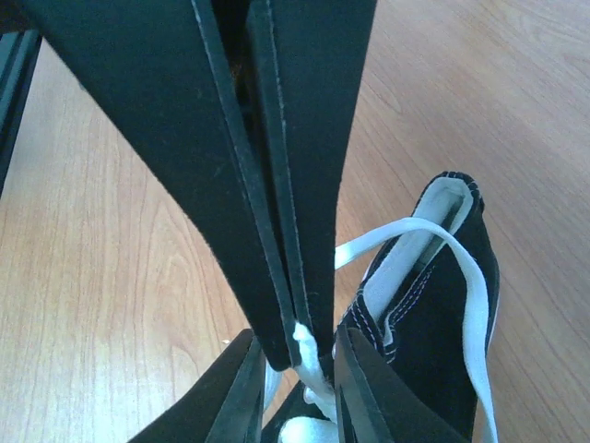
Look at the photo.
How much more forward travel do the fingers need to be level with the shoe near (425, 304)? 56 millimetres
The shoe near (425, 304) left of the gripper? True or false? false
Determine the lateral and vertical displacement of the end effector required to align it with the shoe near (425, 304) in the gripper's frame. 55 millimetres right / 30 millimetres down
